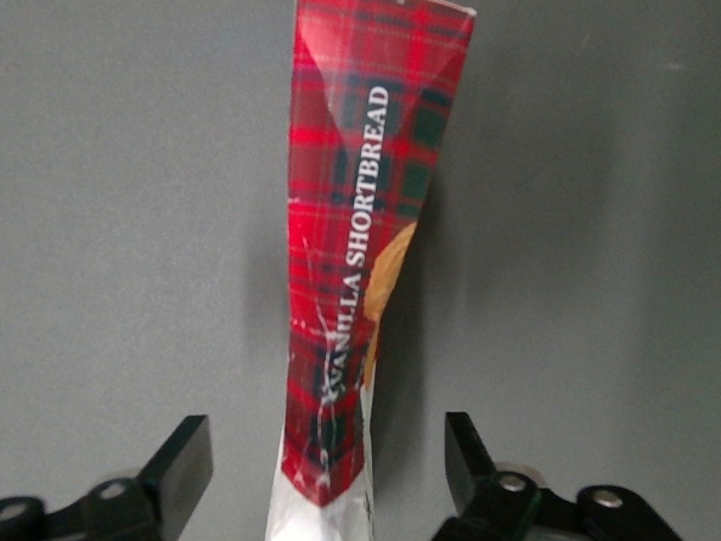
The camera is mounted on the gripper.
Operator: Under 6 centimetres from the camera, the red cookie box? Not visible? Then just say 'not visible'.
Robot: No.
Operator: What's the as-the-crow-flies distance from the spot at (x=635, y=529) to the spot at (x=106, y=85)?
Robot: ~22.5 centimetres.
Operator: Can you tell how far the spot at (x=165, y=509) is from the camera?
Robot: ~11.6 centimetres.
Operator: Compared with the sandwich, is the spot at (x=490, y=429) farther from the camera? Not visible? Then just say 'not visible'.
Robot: not visible
